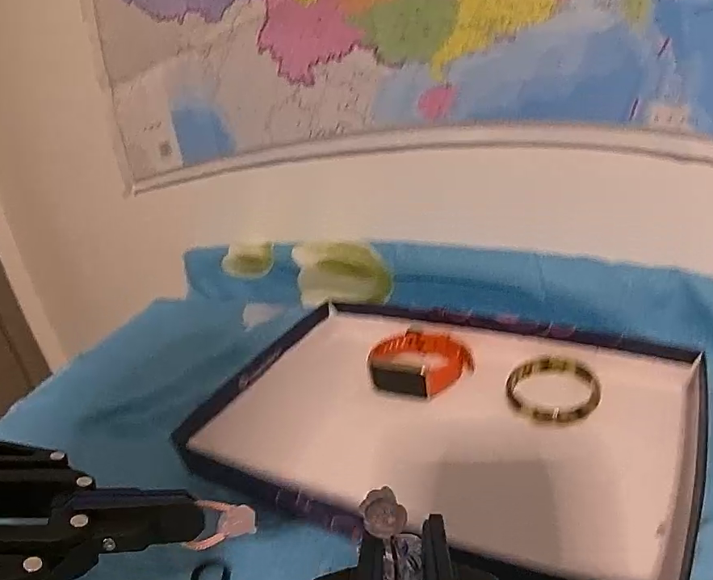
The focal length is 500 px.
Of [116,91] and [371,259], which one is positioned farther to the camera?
[116,91]

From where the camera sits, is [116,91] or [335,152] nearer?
[335,152]

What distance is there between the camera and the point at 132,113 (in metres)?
0.629

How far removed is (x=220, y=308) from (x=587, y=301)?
0.377m

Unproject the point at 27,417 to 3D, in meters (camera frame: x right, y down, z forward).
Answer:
(-0.348, 0.108, 0.425)

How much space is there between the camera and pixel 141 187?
691 mm

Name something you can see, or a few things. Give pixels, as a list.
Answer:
- pink ring [223,529]

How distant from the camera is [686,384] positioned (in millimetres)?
269

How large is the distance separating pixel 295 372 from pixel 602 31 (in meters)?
0.351

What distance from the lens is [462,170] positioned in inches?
16.38

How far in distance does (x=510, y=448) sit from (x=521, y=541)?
0.065 metres

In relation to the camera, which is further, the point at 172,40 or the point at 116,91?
the point at 116,91

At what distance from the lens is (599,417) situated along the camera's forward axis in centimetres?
26.6

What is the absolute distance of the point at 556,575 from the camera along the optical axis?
15.4 centimetres

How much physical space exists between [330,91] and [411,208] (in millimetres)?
139

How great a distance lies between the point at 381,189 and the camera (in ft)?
1.544

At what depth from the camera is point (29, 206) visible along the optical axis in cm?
98.0

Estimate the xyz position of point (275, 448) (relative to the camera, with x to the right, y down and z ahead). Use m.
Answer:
(-0.053, 0.100, 0.305)
